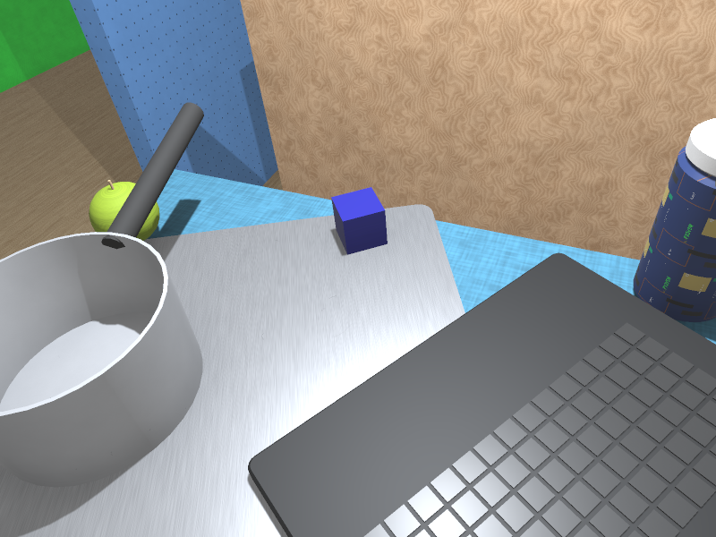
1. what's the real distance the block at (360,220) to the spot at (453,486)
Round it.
Approx. 0.25 m.
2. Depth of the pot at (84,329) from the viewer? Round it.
Approx. 0.48 m.
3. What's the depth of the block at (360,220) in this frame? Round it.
Approx. 0.51 m.
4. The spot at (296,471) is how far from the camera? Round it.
Approx. 0.36 m.
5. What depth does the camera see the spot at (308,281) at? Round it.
Approx. 0.51 m.
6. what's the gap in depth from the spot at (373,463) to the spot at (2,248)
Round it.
Approx. 1.67 m.
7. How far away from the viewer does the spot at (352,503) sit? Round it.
Approx. 0.34 m.
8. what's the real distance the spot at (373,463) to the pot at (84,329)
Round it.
Approx. 0.29 m.
